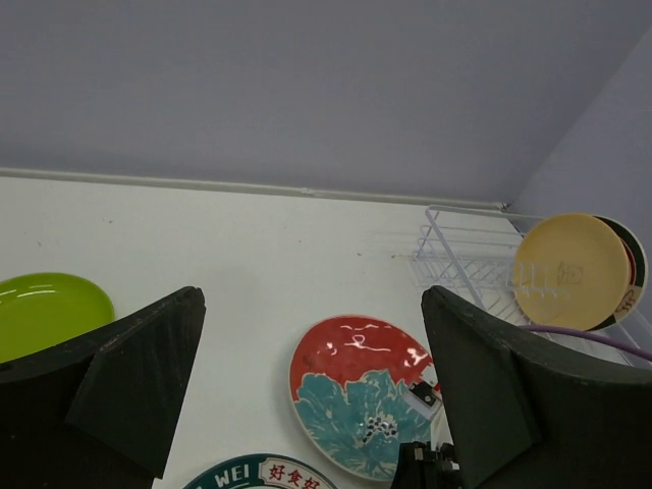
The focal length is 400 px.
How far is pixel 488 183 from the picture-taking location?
3.093 feet

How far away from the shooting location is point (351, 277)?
64.7 cm

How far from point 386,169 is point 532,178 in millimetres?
397

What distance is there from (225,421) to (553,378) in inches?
16.81

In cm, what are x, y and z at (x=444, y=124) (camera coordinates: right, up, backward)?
(22.7, 24.7, -78.0)

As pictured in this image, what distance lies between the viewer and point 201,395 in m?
0.440

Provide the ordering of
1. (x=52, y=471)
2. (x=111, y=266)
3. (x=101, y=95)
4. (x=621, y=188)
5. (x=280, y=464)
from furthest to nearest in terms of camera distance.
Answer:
1. (x=621, y=188)
2. (x=101, y=95)
3. (x=111, y=266)
4. (x=280, y=464)
5. (x=52, y=471)

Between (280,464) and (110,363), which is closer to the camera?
(110,363)

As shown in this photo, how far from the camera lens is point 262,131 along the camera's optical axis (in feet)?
2.263

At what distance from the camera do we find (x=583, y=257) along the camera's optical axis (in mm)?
636

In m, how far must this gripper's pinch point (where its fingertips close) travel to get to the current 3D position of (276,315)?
0.411

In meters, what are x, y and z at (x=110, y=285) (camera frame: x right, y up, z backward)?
(-0.278, -0.045, -0.504)

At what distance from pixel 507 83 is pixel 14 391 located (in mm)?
854

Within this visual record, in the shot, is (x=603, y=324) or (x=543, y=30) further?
(x=543, y=30)

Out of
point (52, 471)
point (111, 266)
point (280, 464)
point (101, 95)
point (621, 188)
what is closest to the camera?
point (52, 471)

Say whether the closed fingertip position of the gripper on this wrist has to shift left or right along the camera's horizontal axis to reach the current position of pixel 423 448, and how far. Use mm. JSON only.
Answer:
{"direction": "right", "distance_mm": 88}

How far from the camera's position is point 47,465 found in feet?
0.231

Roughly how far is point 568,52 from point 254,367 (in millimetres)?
777

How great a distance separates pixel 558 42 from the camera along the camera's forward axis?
708 millimetres

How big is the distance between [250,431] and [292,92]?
1.667ft

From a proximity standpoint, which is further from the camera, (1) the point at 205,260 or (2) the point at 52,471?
(1) the point at 205,260

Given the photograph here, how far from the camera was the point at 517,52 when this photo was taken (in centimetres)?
70.2

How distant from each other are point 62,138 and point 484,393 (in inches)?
28.04

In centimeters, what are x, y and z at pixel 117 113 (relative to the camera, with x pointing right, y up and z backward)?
(-32.3, 20.9, -60.3)

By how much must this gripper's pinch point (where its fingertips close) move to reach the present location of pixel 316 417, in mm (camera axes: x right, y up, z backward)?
(-8, -172, -300)

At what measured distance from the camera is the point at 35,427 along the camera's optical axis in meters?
0.066

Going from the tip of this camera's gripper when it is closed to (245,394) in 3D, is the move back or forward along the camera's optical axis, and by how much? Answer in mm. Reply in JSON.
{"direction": "forward", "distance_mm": 307}
